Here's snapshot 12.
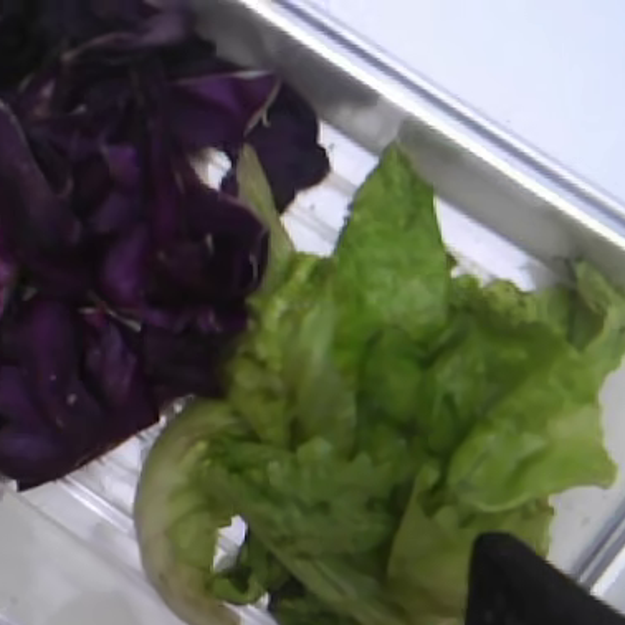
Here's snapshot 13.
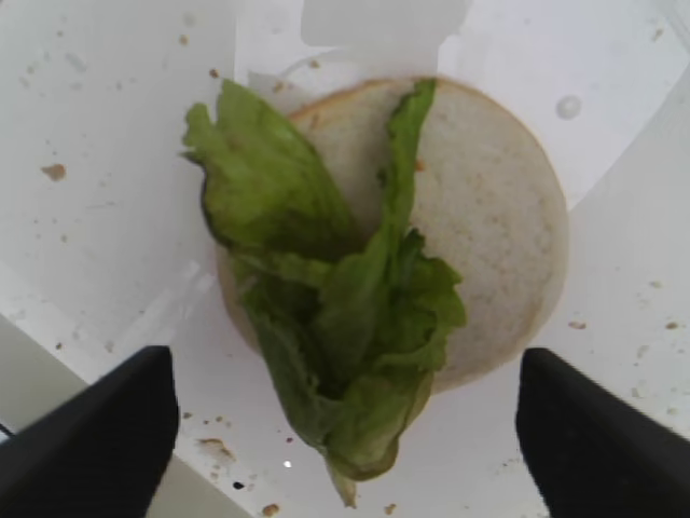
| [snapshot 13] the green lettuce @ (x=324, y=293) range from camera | 0.118 m |
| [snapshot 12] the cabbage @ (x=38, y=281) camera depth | 0.187 m |
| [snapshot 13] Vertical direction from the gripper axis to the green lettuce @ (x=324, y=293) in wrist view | up |
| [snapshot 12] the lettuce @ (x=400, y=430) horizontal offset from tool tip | 0.037 m to the right |
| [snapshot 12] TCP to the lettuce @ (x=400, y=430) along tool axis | 0.052 m |
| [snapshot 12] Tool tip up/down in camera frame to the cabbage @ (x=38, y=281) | up |
